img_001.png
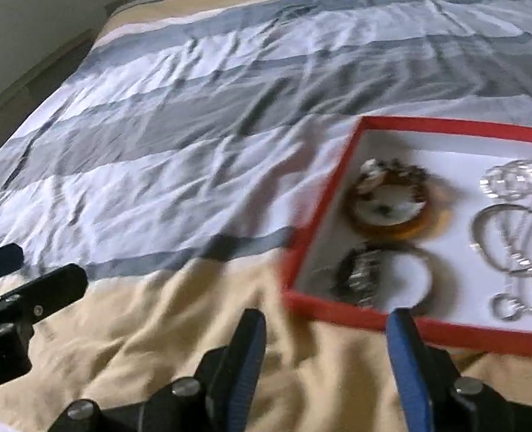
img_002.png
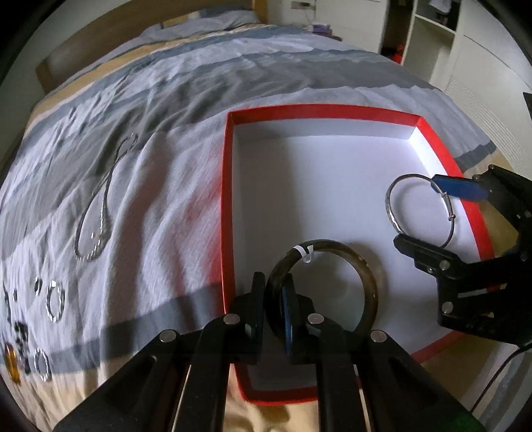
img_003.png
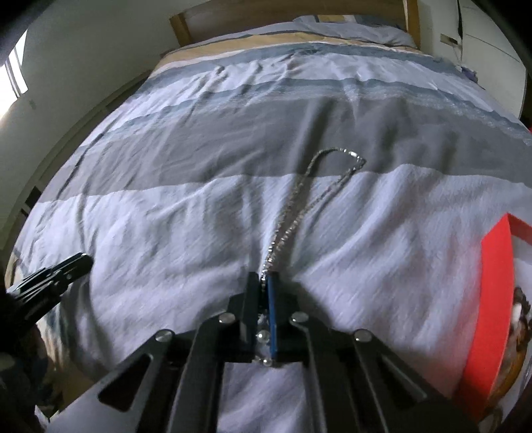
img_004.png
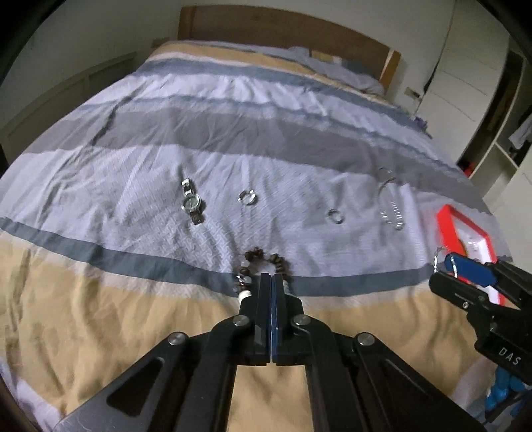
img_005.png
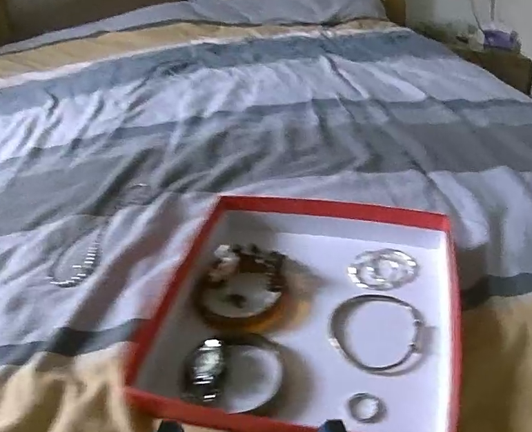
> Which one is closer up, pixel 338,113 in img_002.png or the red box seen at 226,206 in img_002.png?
The red box seen at 226,206 in img_002.png is closer.
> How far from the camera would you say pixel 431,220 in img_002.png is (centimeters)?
About 14.4 centimeters.
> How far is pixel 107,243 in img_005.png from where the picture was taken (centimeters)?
About 41.3 centimeters.
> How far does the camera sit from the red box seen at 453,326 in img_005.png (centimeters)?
25.4 centimeters, roughly.
